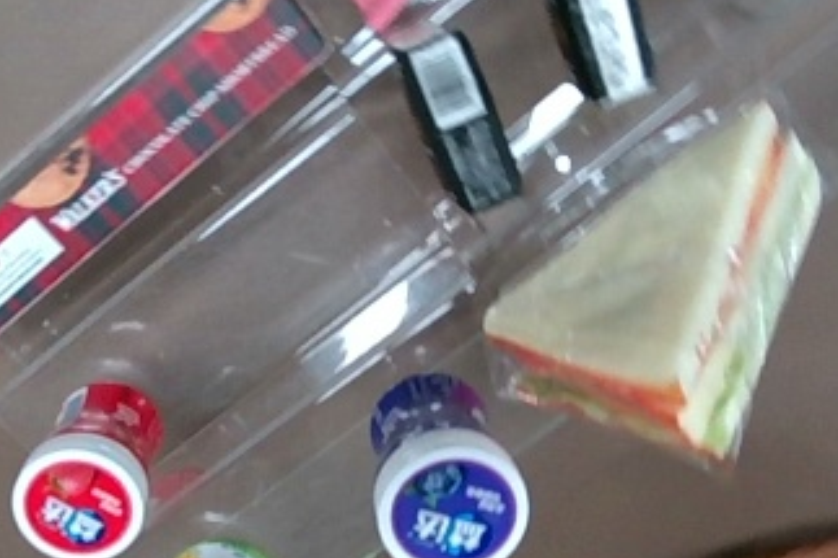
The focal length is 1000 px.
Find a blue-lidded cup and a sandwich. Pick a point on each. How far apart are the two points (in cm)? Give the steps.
Blue-lidded cup: at (447, 497), depth ≈ 35.7 cm
Sandwich: at (662, 294), depth ≈ 34.3 cm
Gap in the image plane ≈ 10.2 cm
Depth gap = 35.7 - 34.3 = 1.4 cm
Total distance = sqrt(gap in the image plane^2 + depth gap^2) = sqrt(10.2^2 + 1.4^2) = 10.3 cm
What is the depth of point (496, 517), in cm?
36.1
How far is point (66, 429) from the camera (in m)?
0.439
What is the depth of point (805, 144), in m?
0.556
